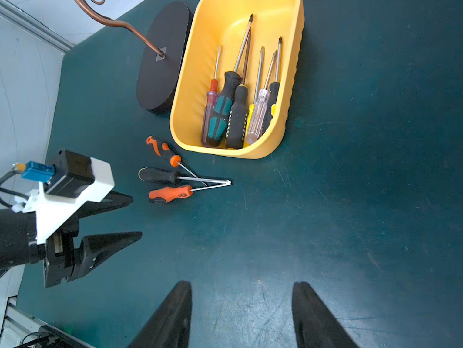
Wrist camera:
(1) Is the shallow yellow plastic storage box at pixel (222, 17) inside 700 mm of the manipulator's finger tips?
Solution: Yes
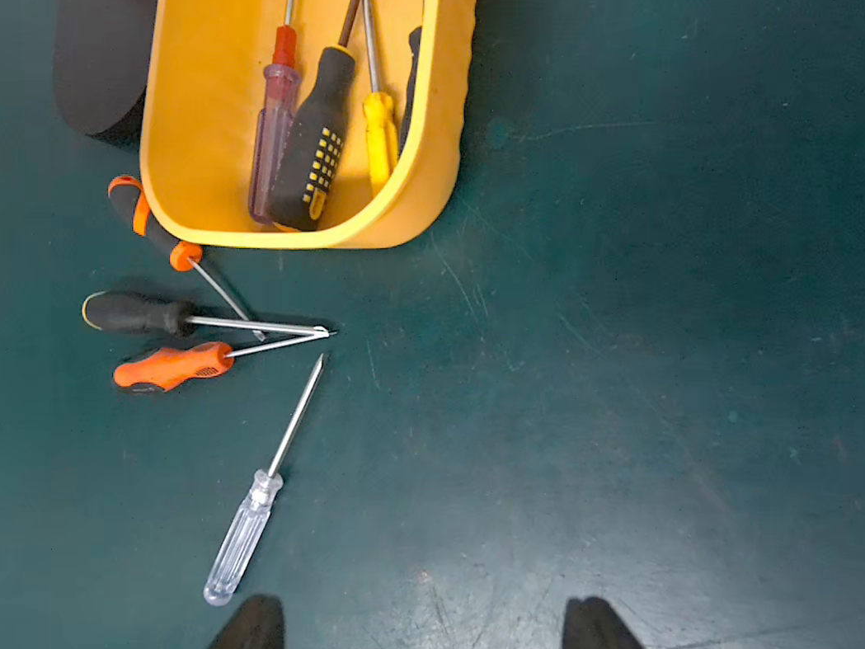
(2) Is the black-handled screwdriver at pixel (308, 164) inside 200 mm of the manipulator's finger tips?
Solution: No
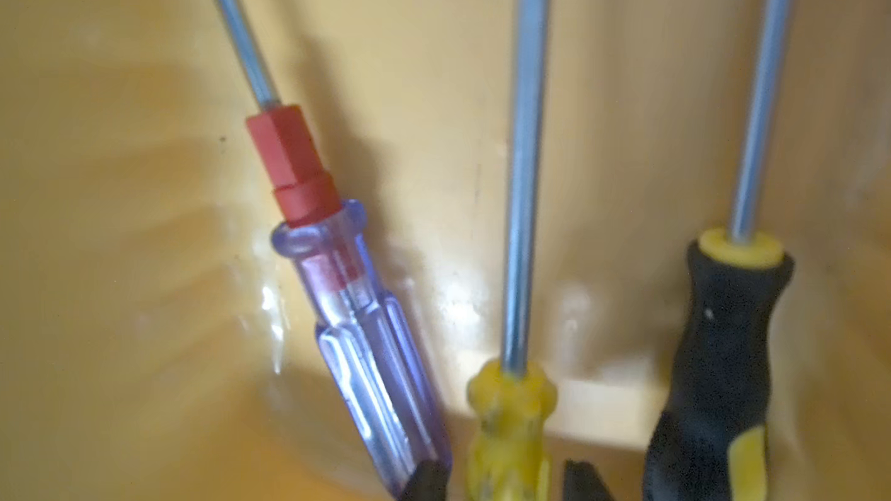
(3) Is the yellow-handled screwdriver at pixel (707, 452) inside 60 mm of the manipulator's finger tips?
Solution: Yes
